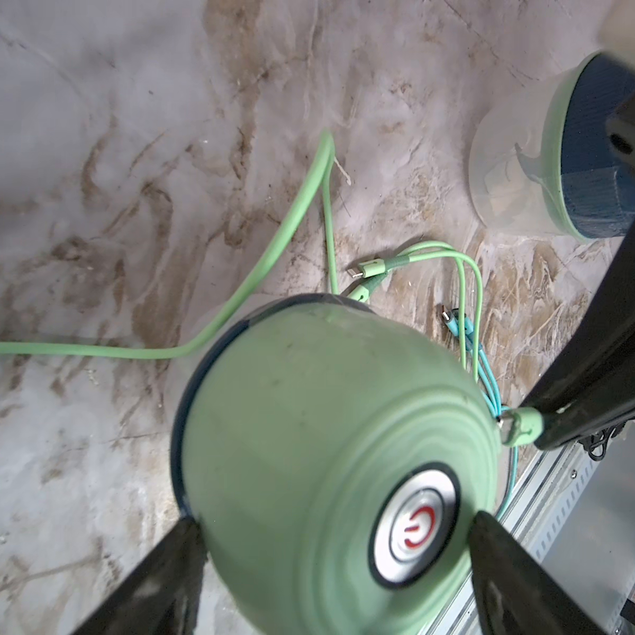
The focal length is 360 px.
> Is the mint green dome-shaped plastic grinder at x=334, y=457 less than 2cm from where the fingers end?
no
